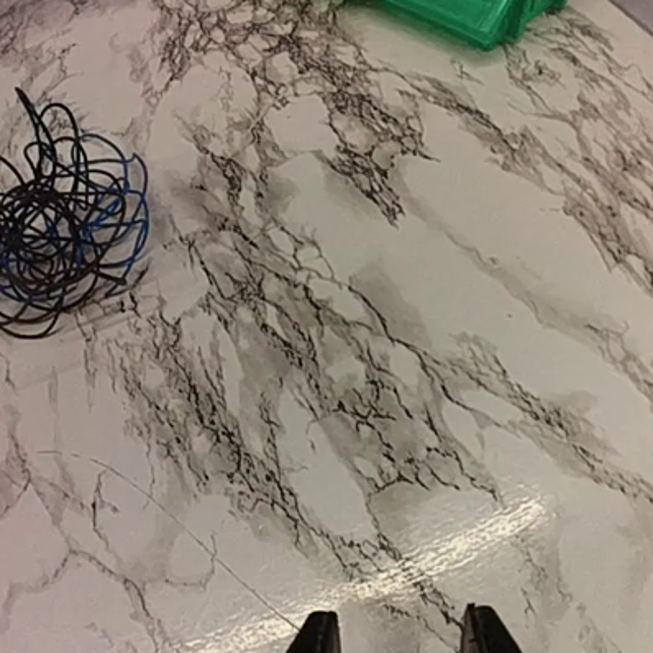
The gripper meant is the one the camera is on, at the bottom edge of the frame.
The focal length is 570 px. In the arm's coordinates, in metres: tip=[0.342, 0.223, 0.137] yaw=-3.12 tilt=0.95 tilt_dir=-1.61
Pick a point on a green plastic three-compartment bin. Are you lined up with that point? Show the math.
Green plastic three-compartment bin: at (470, 12)
Spot straight below the gripper: (372, 632)
Gap right in the image ≈ 0.060 m
Gap up in the image ≈ 0.372 m
Image right, in the arm's axes = (cos(yaw), sin(yaw)) = (cos(-3.12), sin(-3.12)) = (-1.000, -0.022)
Image up, in the arm's axes = (-sin(yaw), cos(yaw)) = (0.022, -1.000)
Move = gap right × image right + gap up × image up = 0.060 × (-1.000, -0.022) + 0.372 × (0.022, -1.000) = (-0.052, -0.373) m
Target = tip + move = (0.342, 0.223) + (-0.052, -0.373) = (0.290, -0.150) m
Distance to move = √((-0.052)² + (-0.373)²) = 0.377 m
Lined up (within 0.02 m)? 0.377 ≥ 0.02, so no
